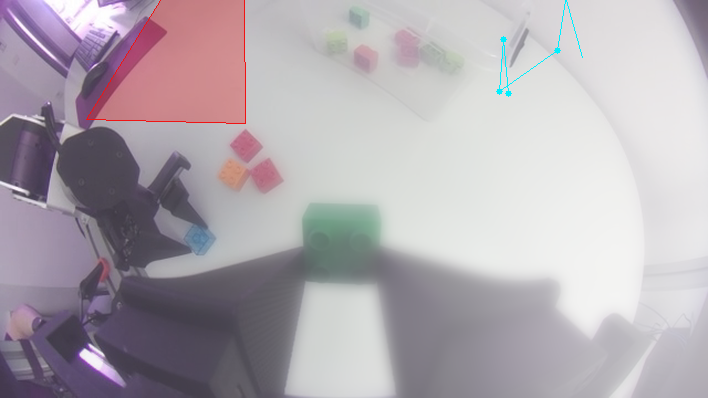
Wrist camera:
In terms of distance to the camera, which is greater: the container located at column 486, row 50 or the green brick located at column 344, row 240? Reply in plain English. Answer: The container is the farther one.
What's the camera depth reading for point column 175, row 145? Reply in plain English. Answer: That's 337 mm.
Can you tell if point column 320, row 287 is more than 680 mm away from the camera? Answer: no
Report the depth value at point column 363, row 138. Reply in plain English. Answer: Point column 363, row 138 sits about 329 mm away.
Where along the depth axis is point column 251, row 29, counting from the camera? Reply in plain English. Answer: Estimated at 392 mm.
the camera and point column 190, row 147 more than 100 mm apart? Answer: yes
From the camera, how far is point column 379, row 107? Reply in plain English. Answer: Somewhere near 340 mm.
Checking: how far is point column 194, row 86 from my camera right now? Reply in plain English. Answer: 363 mm or so.
